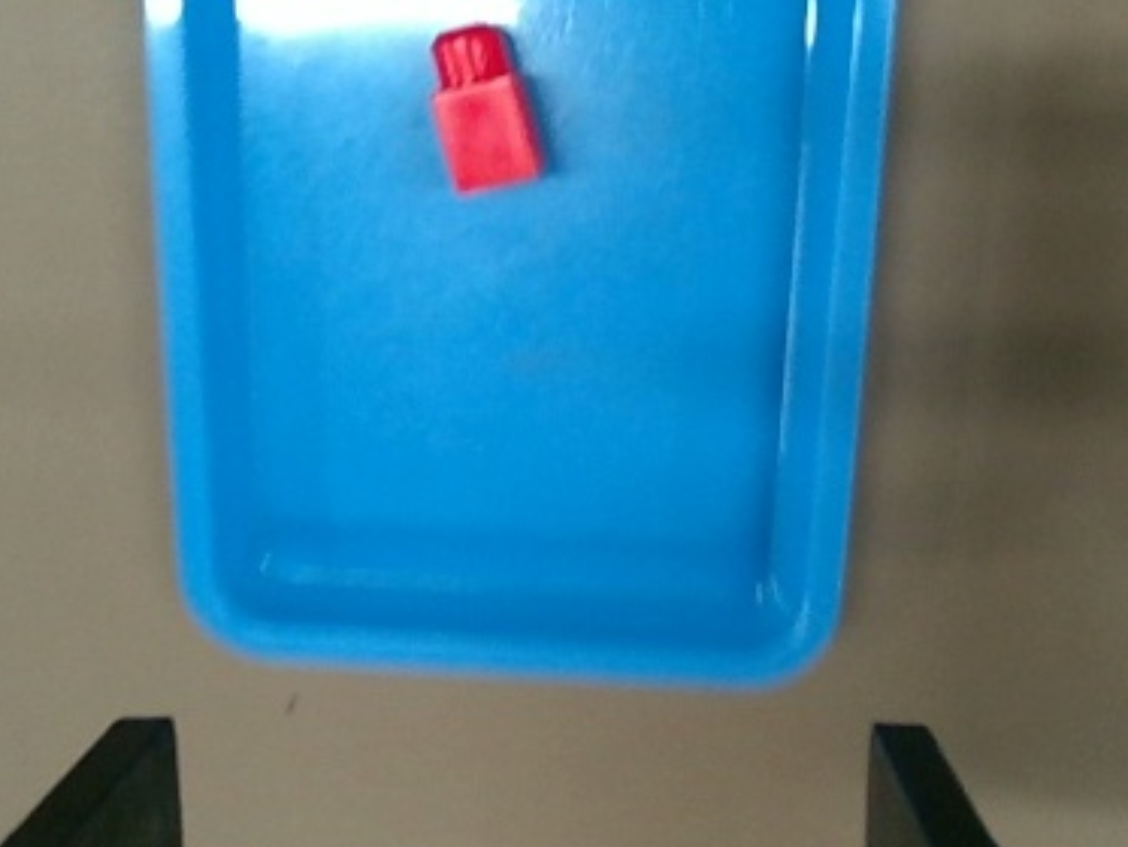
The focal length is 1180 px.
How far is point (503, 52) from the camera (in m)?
0.42
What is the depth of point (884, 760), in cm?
13.9
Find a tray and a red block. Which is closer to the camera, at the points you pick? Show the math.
Tray: at (524, 397), depth ≈ 47.3 cm
Red block: at (488, 113), depth ≈ 41.7 cm
Compare the depths: 41.7 < 47.3
Closer to the camera: red block
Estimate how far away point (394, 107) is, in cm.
44.5
